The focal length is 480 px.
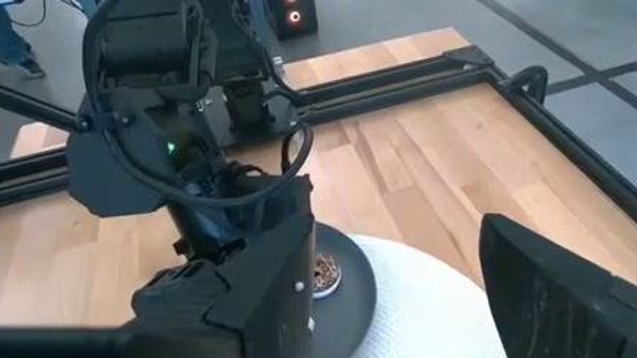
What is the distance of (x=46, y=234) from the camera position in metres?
0.58

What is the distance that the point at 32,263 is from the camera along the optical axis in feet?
1.81

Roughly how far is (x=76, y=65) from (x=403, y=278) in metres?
2.46

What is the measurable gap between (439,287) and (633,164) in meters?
1.60

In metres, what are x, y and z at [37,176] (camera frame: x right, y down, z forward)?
(-0.363, -0.004, 0.644)

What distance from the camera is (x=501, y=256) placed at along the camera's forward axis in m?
0.09

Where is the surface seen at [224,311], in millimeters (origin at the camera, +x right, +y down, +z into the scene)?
(-12, 18, 64)

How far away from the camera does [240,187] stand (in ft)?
1.20

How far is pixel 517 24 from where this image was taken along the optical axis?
252.8cm

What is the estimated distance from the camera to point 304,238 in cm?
9.2

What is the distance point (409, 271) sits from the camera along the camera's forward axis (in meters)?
0.47

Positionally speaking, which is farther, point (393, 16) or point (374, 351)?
point (393, 16)

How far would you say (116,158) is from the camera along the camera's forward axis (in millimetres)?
286

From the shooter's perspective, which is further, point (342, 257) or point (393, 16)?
point (393, 16)

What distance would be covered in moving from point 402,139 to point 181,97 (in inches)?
14.81

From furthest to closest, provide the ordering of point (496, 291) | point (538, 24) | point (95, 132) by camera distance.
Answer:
1. point (538, 24)
2. point (95, 132)
3. point (496, 291)

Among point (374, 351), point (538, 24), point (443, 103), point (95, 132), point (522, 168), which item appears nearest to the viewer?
point (95, 132)

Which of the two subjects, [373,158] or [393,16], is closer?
[373,158]

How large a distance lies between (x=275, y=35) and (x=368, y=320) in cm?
243.9

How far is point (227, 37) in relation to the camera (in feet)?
1.83

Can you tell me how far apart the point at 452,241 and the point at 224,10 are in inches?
13.95

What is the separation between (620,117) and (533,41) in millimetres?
723

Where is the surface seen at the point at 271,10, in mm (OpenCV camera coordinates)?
(-250, -904, 2548)
